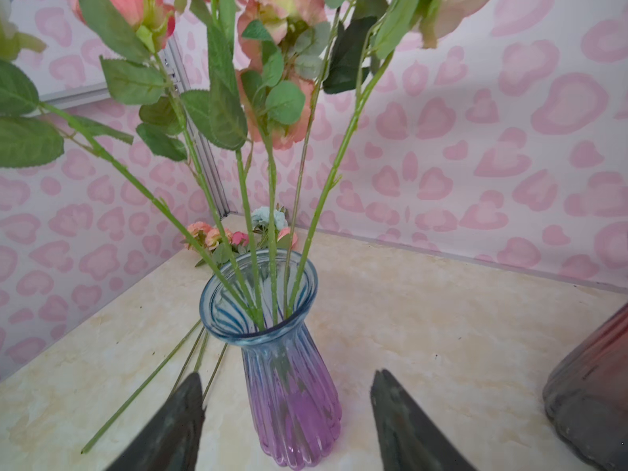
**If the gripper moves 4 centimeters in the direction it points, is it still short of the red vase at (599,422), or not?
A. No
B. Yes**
B

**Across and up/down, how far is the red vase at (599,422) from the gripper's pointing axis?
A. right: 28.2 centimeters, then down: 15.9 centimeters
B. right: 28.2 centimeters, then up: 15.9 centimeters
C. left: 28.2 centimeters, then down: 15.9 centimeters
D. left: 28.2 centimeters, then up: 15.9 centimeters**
A

